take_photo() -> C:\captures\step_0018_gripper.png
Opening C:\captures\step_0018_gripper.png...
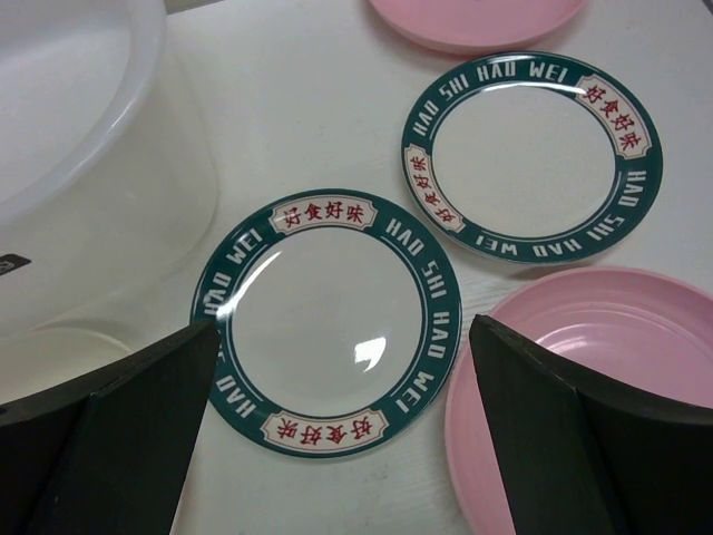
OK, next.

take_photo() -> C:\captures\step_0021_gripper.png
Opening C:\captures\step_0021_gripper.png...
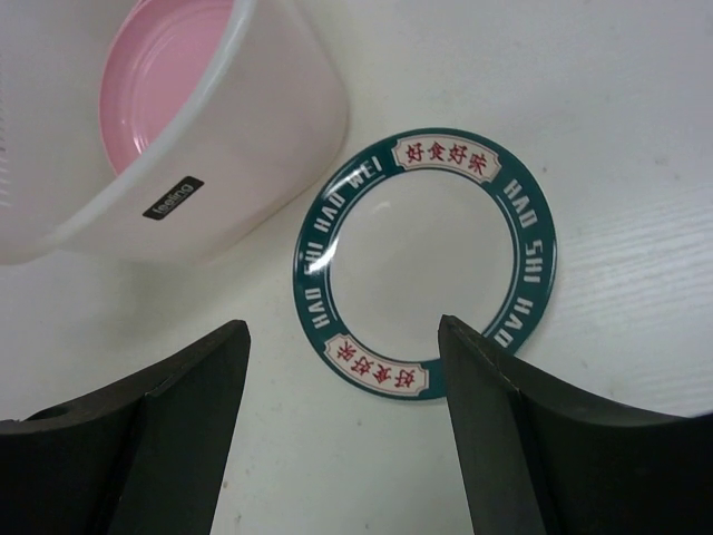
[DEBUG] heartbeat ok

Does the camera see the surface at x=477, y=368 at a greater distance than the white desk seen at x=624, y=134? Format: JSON {"estimate": false}
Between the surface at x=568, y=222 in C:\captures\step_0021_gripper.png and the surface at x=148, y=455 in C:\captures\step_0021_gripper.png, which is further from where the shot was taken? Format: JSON {"estimate": "surface at x=568, y=222 in C:\\captures\\step_0021_gripper.png"}
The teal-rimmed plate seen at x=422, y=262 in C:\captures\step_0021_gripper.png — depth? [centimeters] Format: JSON {"estimate_cm": 29.4}
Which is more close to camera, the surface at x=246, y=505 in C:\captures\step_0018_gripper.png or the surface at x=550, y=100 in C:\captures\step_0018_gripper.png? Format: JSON {"estimate": "surface at x=246, y=505 in C:\\captures\\step_0018_gripper.png"}
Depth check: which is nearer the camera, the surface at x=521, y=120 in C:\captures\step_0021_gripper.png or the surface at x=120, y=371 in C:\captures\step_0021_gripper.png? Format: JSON {"estimate": "surface at x=521, y=120 in C:\\captures\\step_0021_gripper.png"}
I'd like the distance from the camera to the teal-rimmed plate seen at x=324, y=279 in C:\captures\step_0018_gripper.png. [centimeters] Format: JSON {"estimate_cm": 30.8}
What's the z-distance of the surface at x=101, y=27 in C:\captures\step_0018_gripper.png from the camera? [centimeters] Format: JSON {"estimate_cm": 42.0}
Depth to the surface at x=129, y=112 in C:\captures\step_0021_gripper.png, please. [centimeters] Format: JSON {"estimate_cm": 37.9}
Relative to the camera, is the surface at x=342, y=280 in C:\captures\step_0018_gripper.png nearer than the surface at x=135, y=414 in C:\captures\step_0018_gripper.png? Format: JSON {"estimate": false}
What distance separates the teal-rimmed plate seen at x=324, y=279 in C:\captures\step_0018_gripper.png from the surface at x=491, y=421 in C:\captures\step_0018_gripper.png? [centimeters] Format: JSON {"estimate_cm": 19.6}
